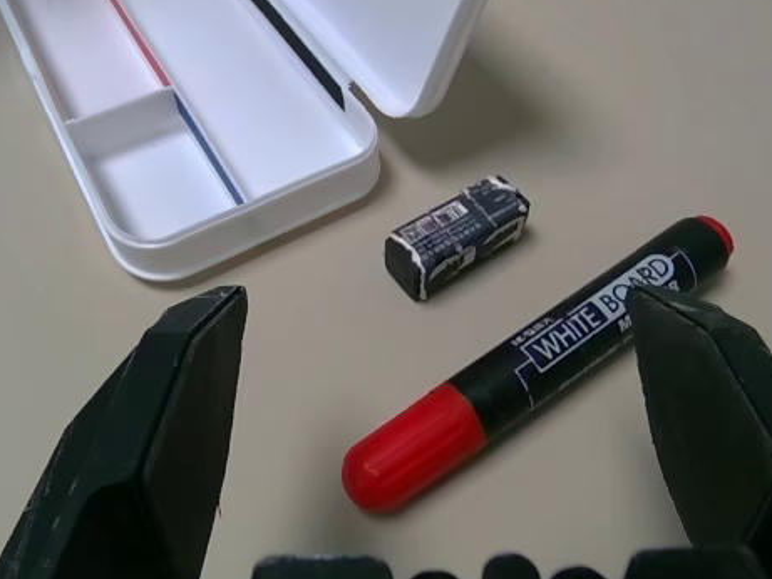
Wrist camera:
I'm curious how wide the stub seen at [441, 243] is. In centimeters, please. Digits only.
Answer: 1.9
